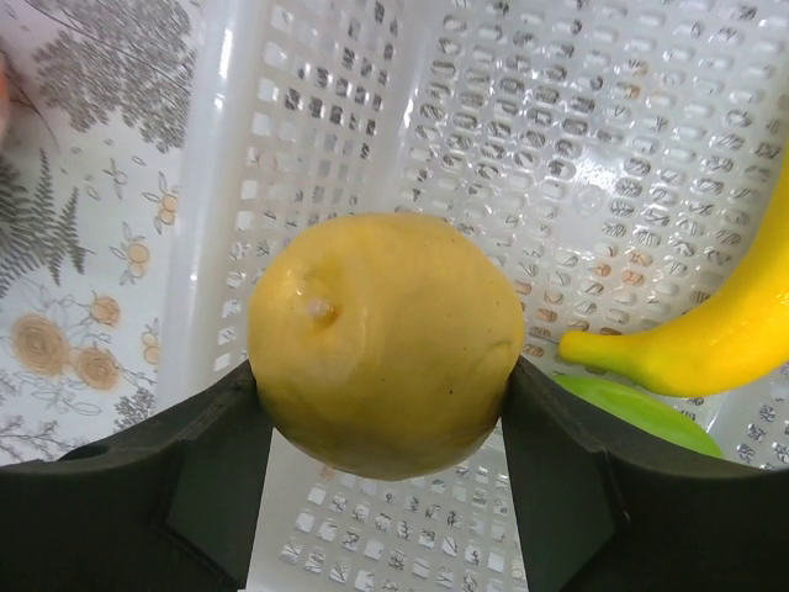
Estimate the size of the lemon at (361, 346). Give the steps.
Real size: about 6.8 cm
Opposite edges: (248, 346), (520, 346)
Size in pixels = 520 - 248 = 272 px
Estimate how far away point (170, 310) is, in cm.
15.5
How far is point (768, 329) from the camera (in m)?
0.182
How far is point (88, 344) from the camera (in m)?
0.292
